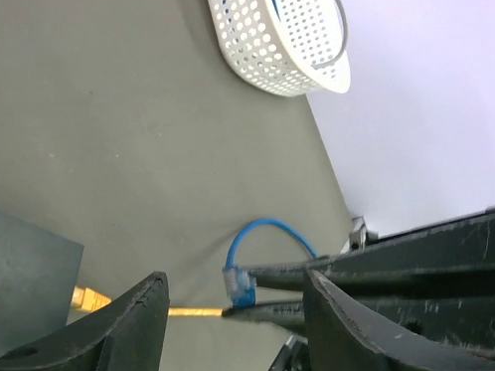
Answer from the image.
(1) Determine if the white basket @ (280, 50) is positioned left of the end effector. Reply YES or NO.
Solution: NO
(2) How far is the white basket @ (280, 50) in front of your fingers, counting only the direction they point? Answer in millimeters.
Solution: 332 millimeters
